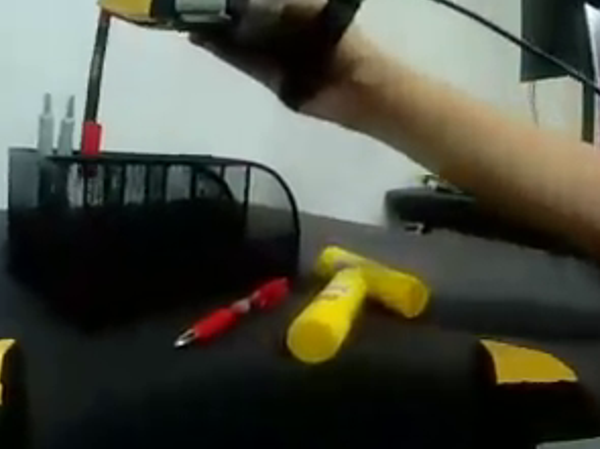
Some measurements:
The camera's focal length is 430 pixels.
Question: The point at (363, 204) or the point at (31, 236), which one's closer?
Answer: point at (31, 236)

Question: Estimate the distance between the camera and the point at (338, 21). Measure in centimetres.
Answer: 23.9

Question: How far from the camera would you say the point at (283, 303) is? Measure in centimetres.
Answer: 31.7

Question: Please report the distance between the lens and the point at (594, 51). Measure in centimetres.
Answer: 44.9

Question: Which one is more in the foreground, the point at (66, 362) or the point at (100, 108)?
Answer: point at (66, 362)

